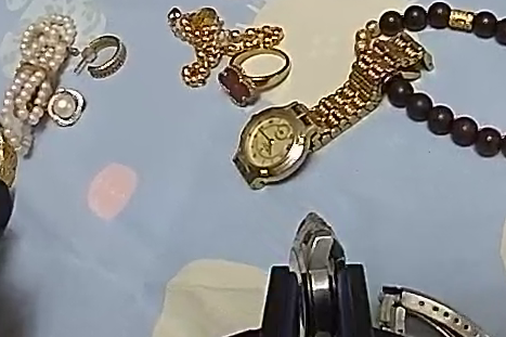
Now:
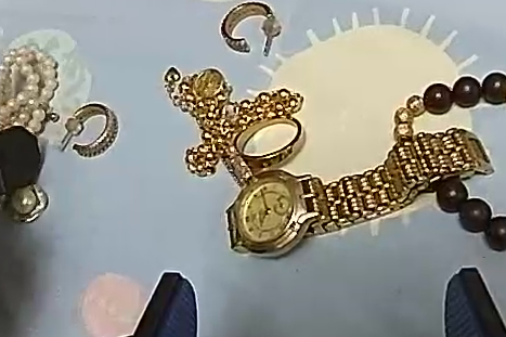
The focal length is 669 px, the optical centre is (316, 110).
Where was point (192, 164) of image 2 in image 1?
[187, 76]
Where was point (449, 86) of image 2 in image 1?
[400, 13]
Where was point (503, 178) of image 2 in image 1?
[444, 81]
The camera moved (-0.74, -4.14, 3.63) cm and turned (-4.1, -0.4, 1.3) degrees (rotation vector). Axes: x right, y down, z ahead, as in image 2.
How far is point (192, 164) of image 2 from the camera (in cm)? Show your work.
Same point in image 1: (187, 76)
Lens distortion: small
Corrected for the turn = (187, 76) rotated by (4.1, 0.4, -1.3) degrees = (190, 31)
Shift in y = 31 - 164 = -133 px
Pixels from centre = 31 - 110 = -79 px
Depth = (focal length * move down - pixels from centre * move ahead) / shift = (669 * (-4.14) - (-79) * 3.63) / (-133) = (-2769.66 - (-286.77)) / (-133) = -2482.89 / (-133) = 18.7 cm
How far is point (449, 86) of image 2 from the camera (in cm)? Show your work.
Same point in image 1: (400, 13)
Lens distortion: small
Corrected for the turn = (400, 13) rotated by (4.1, 0.4, -1.3) degrees = (403, -39)
Shift in y = -39 - 86 = -125 px
Pixels from centre = -39 - 110 = -149 px
Depth = (focal length * move down - pixels from centre * move ahead) / shift = (669 * (-4.14) - (-149) * 3.63) / (-125) = (-2769.66 - (-540.87)) / (-125) = -2228.79 / (-125) = 17.8 cm
